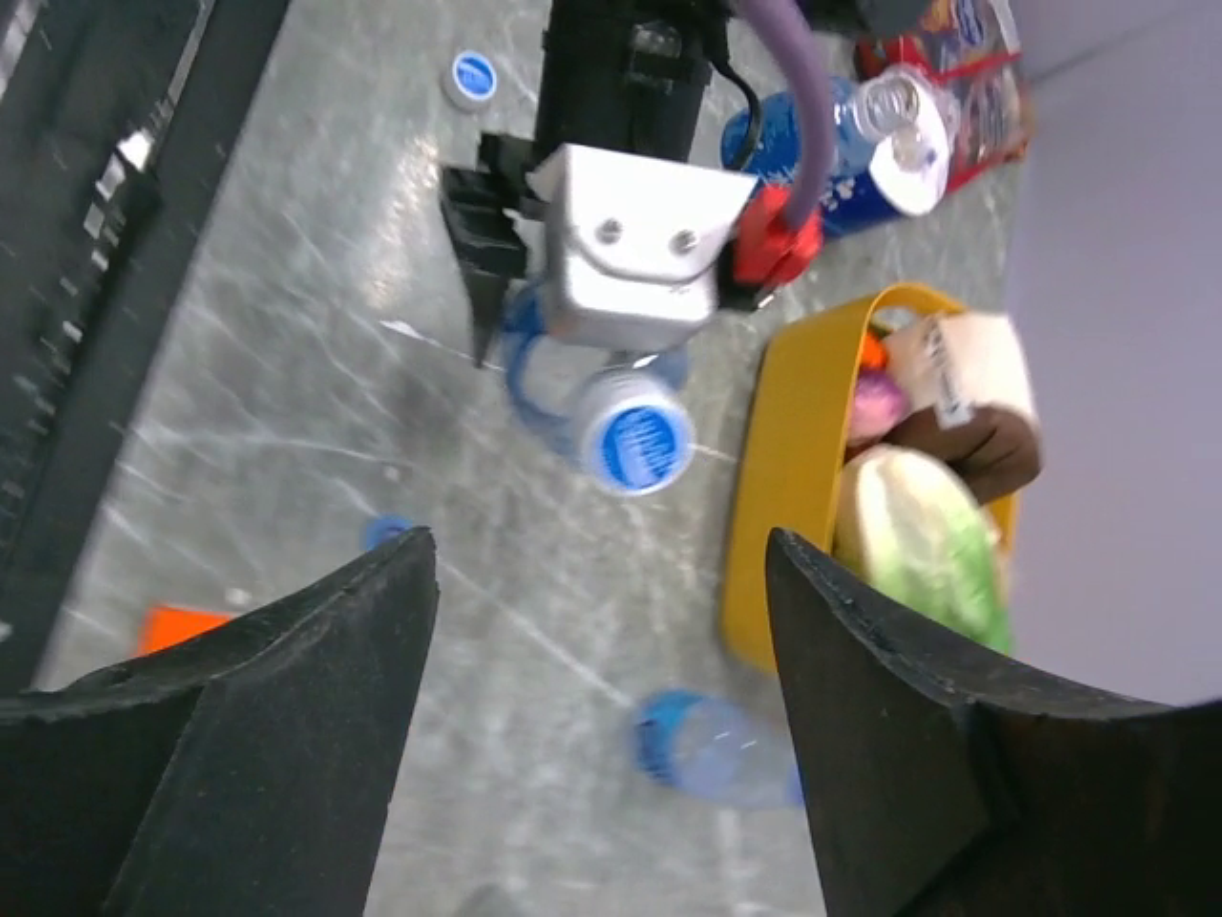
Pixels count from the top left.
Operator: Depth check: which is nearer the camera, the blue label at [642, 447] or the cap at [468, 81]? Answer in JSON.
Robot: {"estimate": "blue label"}
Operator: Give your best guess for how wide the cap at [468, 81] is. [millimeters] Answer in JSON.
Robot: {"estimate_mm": 32}
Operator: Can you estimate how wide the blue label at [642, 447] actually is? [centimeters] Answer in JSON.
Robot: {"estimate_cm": 2.3}
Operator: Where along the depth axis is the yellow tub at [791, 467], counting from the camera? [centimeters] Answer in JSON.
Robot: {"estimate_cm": 53.3}
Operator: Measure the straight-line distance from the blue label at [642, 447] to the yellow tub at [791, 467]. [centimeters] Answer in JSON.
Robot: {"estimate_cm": 34.9}
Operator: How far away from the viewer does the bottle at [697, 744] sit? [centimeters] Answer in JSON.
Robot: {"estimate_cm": 47.3}
